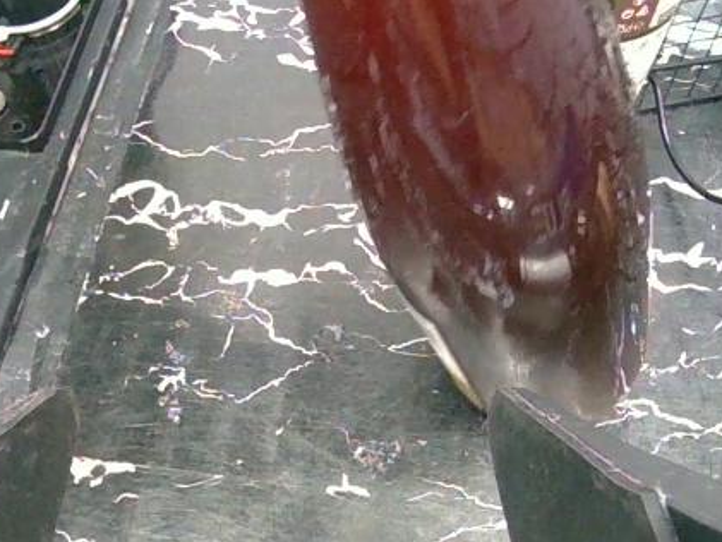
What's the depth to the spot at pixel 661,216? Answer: 35.7 cm.
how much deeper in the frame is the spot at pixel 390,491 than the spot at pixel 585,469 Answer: 18.7 cm.
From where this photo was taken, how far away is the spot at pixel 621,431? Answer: 30.3 cm.
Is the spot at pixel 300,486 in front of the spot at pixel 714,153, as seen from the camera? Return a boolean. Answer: True
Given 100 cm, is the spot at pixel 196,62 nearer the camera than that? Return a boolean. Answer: True
